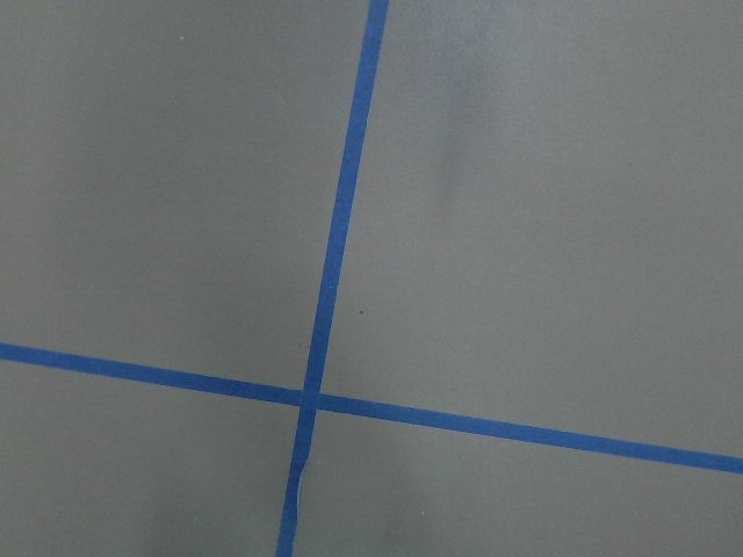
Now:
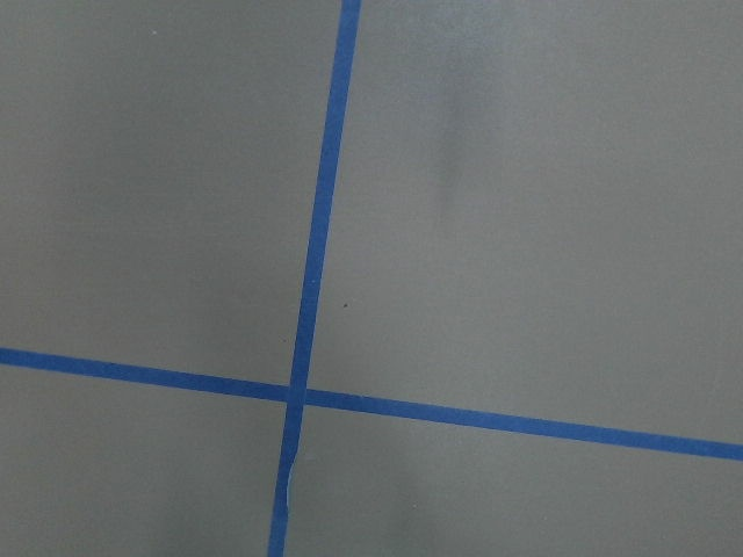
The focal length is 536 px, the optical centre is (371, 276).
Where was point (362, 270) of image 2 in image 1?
[379, 278]
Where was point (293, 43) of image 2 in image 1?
[318, 52]
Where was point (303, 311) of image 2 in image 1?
[319, 316]
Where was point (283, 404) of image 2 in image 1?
[296, 408]
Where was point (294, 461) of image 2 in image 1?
[305, 465]
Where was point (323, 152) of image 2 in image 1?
[344, 160]
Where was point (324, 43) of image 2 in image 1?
[349, 53]
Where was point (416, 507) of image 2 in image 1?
[424, 514]
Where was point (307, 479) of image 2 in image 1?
[317, 484]
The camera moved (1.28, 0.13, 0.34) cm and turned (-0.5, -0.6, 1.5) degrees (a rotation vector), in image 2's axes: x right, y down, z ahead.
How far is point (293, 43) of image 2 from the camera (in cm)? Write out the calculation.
In image 1: (318, 52)
Lens distortion: small
Without the rotation = (318, 52) rotated by (0.5, 0.6, -1.5) degrees = (318, 48)
Disparity in x = 318 - 293 = 25 px
Pixels from centre = 318 - 371 = -53 px
Depth = (focal length * move right - pixels from centre * move ahead) / disparity = (536 * 1.28 - (-53) * 0.34) / 25 = (686.08 - (-18.02)) / 25 = 704.1 / 25 = 28.2 cm
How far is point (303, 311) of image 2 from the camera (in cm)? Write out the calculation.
In image 1: (319, 316)
Lens distortion: small
Without the rotation = (319, 316) rotated by (0.5, 0.6, -1.5) degrees = (326, 313)
Disparity in x = 326 - 303 = 23 px
Pixels from centre = 326 - 371 = -45 px
Depth = (focal length * move right - pixels from centre * move ahead) / disparity = (536 * 1.28 - (-45) * 0.34) / 23 = (686.08 - (-15.3)) / 23 = 701.38 / 23 = 30.5 cm
